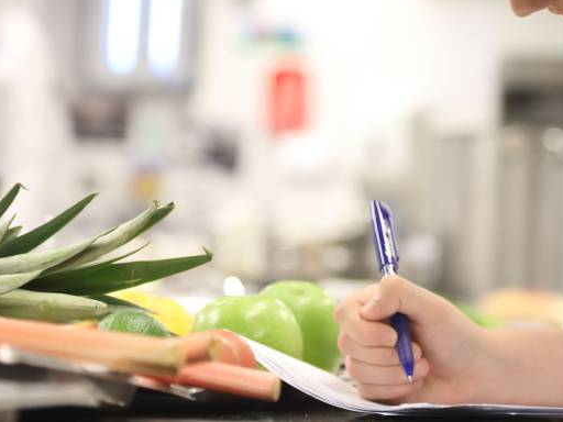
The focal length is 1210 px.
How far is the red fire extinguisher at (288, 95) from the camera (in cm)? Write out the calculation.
Endpoints: (287, 64), (287, 134)
Real size ≈ 38.9 cm
Size in pixels = 134 − 64 = 70 px
Depth = focal length × real size / size in pixels = 1210 × 38.9 / 70 = 672.4 cm
